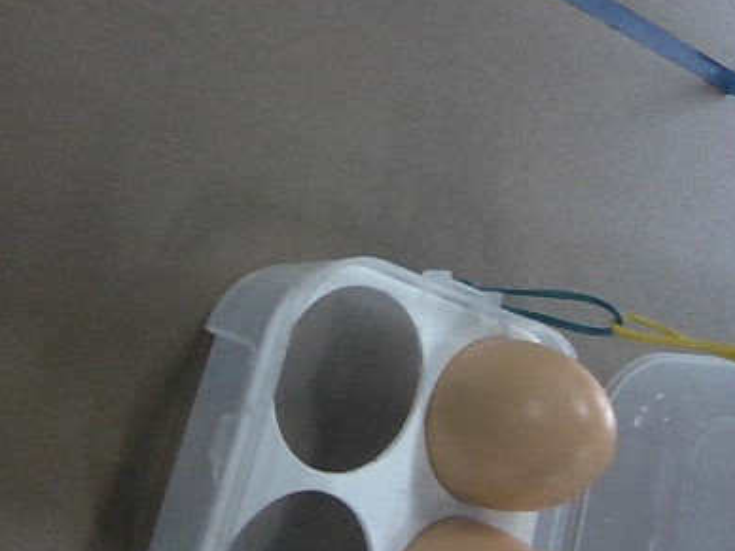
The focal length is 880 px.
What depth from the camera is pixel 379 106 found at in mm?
246

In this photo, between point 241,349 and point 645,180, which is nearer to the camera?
point 241,349

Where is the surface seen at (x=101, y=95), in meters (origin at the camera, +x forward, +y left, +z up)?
(0.198, 0.059, 0.040)

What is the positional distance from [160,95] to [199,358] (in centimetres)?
6.3

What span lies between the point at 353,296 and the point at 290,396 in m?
0.028

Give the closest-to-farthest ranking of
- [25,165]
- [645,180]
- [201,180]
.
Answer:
[25,165] → [201,180] → [645,180]

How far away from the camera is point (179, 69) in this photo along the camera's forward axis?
0.209 metres

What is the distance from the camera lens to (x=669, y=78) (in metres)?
0.335

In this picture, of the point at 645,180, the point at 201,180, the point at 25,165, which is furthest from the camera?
the point at 645,180

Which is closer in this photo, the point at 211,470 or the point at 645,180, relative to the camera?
the point at 211,470

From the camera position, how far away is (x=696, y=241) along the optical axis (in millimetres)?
348

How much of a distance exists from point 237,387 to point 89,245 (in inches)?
1.79

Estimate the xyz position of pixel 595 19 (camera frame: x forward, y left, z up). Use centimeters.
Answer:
(30.6, -8.2, 9.2)

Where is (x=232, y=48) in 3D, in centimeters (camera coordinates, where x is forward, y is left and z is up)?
(21.8, 3.4, 5.6)

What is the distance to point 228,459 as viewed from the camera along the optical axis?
190 millimetres

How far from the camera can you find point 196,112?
212 millimetres

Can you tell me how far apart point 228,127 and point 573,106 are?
13.5 centimetres

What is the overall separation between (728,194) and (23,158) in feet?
0.935

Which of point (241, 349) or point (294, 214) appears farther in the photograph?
point (294, 214)

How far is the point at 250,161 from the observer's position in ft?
0.727

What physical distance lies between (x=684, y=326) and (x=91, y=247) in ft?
0.780

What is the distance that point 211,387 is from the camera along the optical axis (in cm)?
20.5

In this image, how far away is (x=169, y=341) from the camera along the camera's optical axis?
21.0cm
